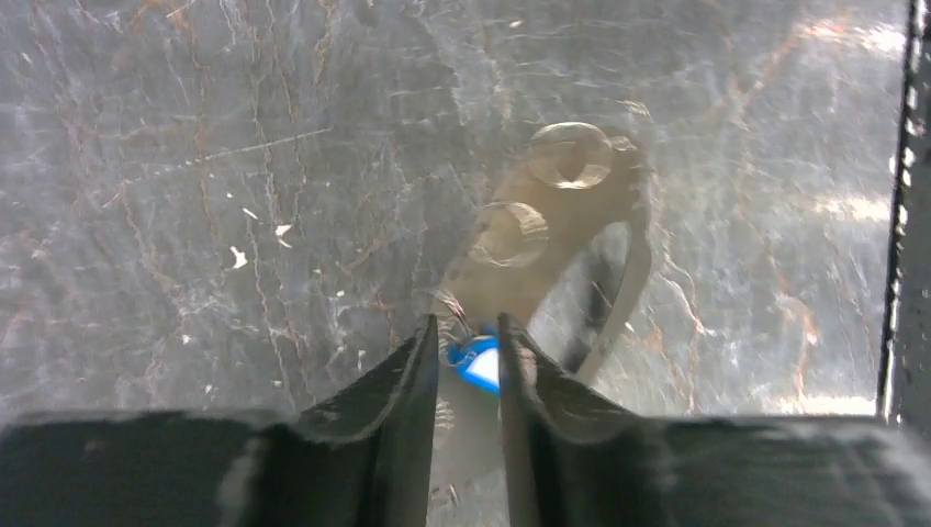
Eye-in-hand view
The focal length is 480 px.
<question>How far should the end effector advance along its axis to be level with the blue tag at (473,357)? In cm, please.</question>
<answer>1.1</answer>
